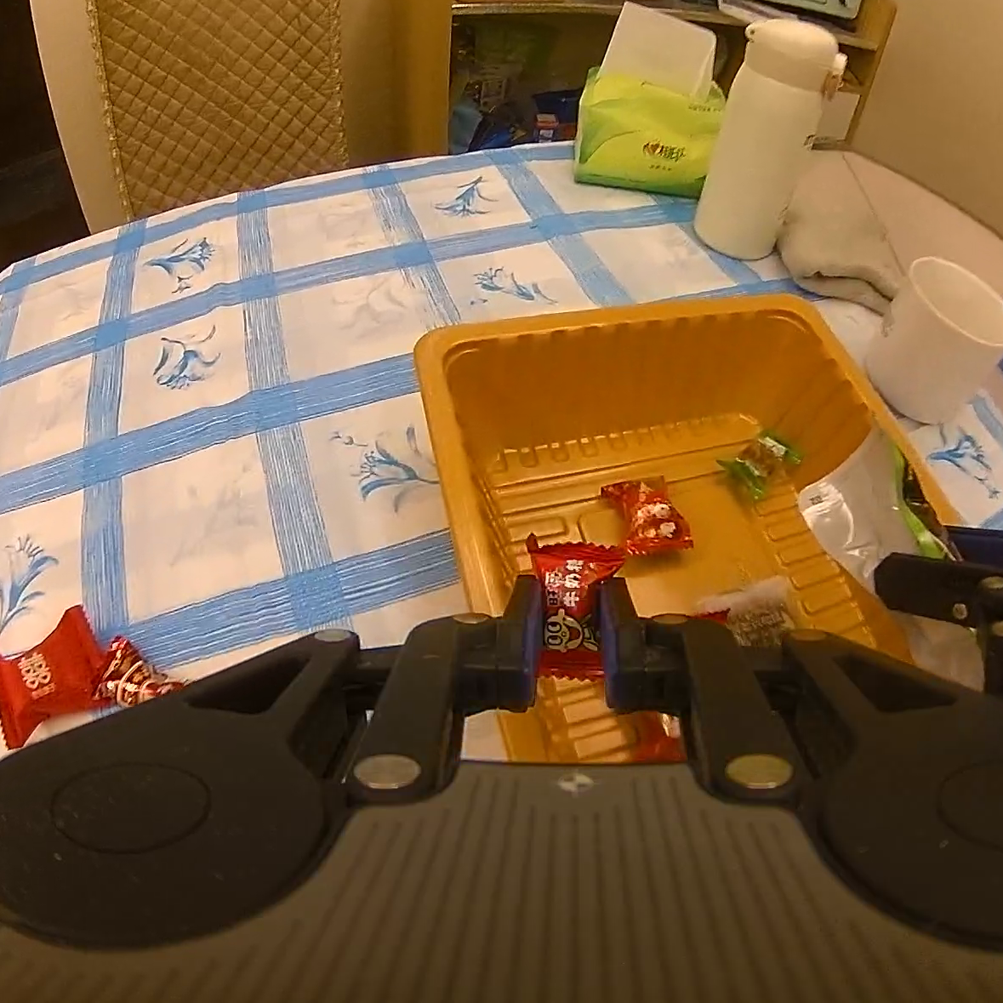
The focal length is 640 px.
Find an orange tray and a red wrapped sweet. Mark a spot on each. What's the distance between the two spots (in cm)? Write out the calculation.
Orange tray: pixel (453, 424), depth ≈ 25.1 cm
Red wrapped sweet: pixel (650, 517), depth ≈ 28.9 cm
Offset across the image ≈ 9.4 cm
Depth offset = 28.9 - 25.1 = 3.8 cm
Straight-line distance = sqrt(offset across the image^2 + depth offset^2) = sqrt(9.4^2 + 3.8^2) = 10.1 cm
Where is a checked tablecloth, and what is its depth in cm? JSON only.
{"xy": [190, 408], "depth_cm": 31.8}
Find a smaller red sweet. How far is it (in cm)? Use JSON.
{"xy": [132, 668], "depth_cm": 21.2}
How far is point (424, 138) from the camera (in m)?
1.01
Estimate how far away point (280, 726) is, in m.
0.06
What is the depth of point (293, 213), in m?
0.45
